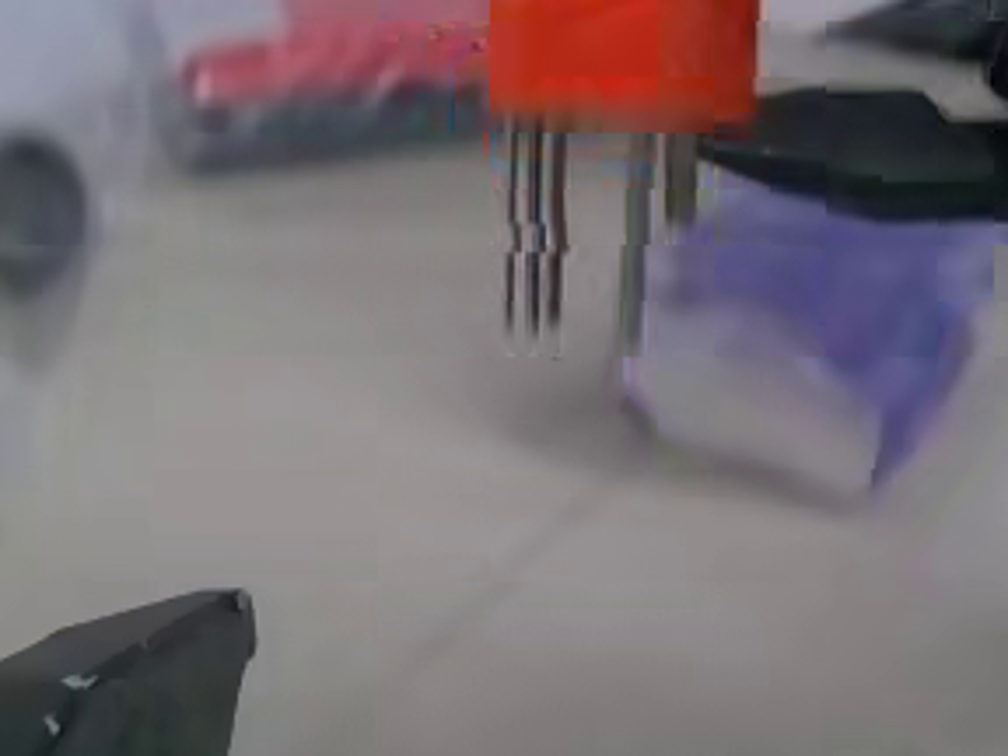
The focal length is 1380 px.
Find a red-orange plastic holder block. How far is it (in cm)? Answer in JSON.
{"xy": [638, 36], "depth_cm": 20.6}
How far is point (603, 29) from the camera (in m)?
0.206
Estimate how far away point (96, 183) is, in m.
0.497
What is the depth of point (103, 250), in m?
0.525
